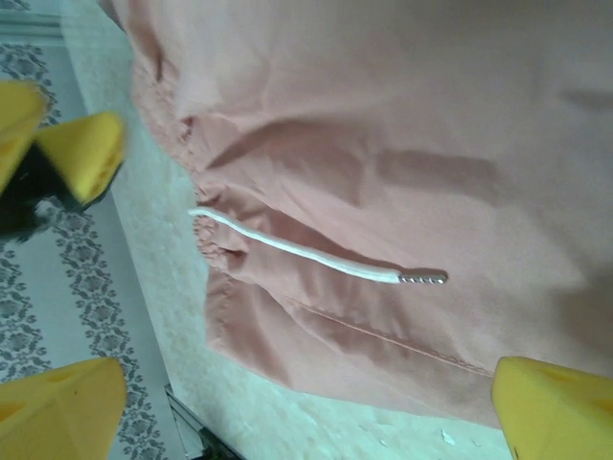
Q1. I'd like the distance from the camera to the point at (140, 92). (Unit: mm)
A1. I'd say 249 mm.

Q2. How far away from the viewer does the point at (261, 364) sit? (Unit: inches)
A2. That's 10.1 in.

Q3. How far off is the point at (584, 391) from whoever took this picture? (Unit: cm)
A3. Approximately 7.2 cm.

